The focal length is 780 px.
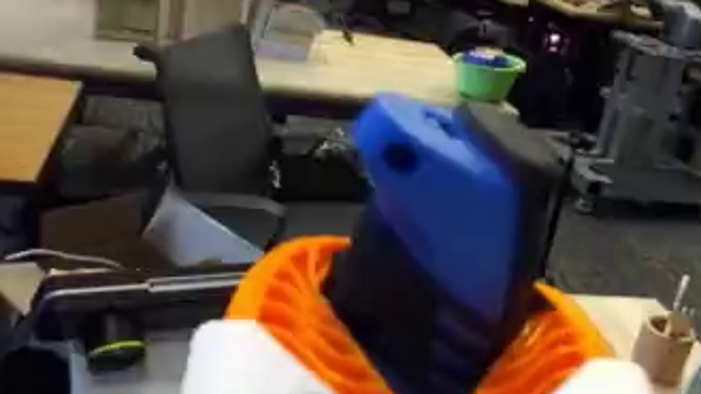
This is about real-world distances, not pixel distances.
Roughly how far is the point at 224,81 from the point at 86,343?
1625 millimetres

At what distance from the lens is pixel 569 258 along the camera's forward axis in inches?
131.50

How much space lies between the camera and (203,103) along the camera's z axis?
174.0cm

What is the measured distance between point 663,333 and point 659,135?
3.390 meters

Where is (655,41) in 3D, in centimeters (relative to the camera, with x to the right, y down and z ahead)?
(158.3, -81.1, 395.1)

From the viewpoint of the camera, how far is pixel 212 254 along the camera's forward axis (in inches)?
43.31

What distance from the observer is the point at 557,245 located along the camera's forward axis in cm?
346.8

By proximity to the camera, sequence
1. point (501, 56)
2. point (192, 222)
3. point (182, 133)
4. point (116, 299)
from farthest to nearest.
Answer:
point (501, 56) → point (182, 133) → point (192, 222) → point (116, 299)

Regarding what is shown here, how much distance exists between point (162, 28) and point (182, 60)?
782 millimetres

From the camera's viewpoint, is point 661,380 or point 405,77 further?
point 405,77

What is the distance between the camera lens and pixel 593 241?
3.552 meters

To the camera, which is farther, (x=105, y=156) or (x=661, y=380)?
(x=105, y=156)

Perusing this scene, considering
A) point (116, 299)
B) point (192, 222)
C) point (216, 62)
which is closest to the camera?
point (116, 299)

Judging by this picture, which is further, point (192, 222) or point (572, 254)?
point (572, 254)

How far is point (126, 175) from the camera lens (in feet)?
8.128

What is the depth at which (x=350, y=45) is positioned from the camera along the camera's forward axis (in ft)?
9.277

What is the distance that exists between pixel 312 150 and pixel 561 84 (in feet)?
8.719

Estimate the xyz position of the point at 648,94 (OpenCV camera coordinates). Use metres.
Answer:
(1.515, -0.522, 3.861)

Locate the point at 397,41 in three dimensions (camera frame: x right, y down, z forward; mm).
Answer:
(183, -596, 2997)

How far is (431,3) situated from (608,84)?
1.410 meters

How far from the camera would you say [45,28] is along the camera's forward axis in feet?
7.780

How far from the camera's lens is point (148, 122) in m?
3.523

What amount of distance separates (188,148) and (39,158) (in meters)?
0.305
